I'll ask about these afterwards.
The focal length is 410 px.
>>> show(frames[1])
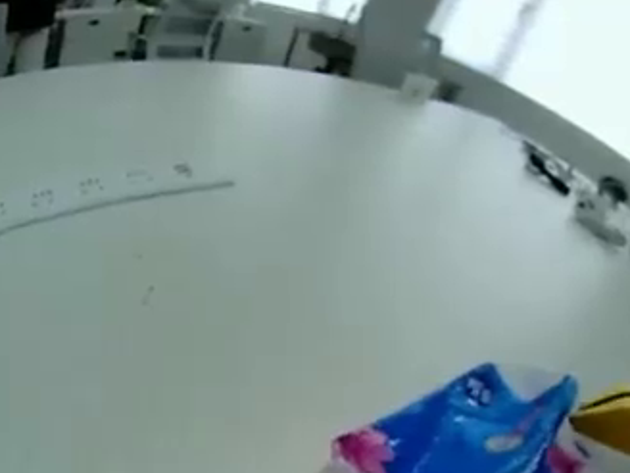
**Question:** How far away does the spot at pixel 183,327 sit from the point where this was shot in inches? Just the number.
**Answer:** 7.7

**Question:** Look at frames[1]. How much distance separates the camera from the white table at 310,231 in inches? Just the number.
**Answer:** 12.1

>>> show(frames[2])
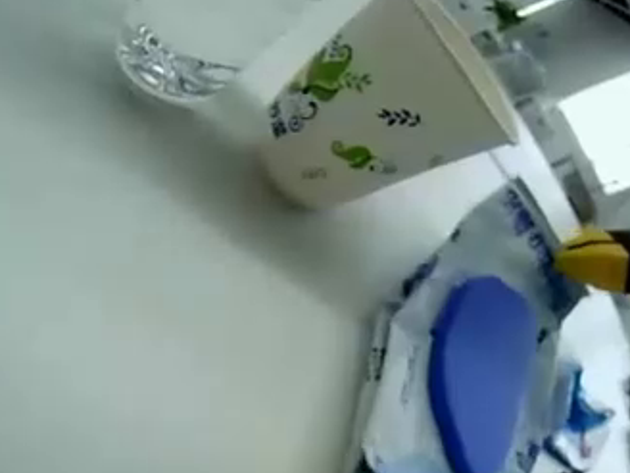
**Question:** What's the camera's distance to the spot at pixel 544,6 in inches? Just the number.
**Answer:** 165.8

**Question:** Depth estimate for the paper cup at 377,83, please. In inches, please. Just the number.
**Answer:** 4.6

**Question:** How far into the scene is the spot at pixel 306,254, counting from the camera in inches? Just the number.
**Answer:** 5.9

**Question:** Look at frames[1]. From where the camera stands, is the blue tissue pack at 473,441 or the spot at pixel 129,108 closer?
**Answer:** blue tissue pack at 473,441

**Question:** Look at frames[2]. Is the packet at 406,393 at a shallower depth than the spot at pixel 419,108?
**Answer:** no

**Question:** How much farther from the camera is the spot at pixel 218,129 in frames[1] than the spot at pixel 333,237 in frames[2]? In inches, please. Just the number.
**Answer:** 11.5

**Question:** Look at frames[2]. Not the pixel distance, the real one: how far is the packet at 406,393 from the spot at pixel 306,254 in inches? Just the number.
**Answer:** 2.5

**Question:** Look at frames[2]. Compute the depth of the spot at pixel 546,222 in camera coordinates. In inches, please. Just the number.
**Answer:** 8.5

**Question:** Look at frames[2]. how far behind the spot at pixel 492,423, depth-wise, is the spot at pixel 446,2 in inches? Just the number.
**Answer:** 94.2

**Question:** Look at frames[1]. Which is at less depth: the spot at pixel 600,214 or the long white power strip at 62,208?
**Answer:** long white power strip at 62,208

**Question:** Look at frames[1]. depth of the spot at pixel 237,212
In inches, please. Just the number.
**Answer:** 12.1

